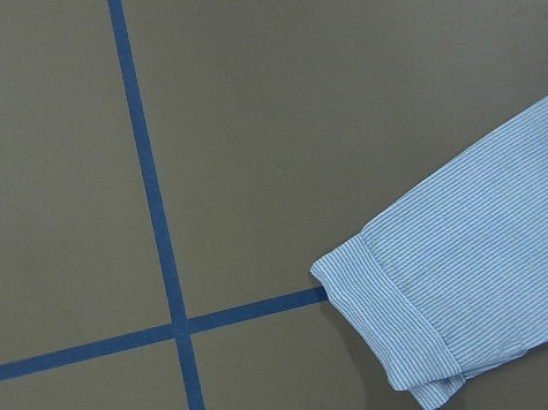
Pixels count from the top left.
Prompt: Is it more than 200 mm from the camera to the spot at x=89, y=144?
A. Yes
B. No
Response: A

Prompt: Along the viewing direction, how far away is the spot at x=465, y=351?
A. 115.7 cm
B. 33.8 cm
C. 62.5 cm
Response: B

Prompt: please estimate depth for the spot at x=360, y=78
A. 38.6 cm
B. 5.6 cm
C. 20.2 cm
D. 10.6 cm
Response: A

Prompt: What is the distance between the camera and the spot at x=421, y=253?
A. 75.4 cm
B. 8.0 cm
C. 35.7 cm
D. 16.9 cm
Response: C

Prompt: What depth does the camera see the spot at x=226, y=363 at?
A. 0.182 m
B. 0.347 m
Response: B

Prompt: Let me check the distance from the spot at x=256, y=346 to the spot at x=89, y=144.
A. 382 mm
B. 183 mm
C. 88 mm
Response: B

